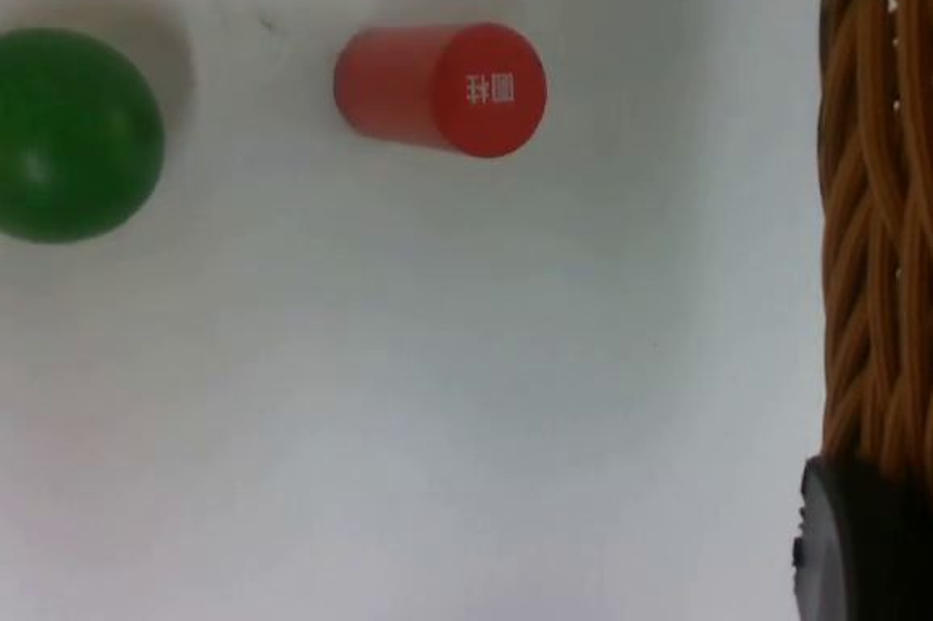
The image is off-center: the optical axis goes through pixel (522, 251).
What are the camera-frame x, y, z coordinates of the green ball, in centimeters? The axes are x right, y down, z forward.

(-8.7, -2.6, 19.6)

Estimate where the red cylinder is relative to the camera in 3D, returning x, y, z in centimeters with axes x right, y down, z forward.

(-1.3, -3.5, 21.6)

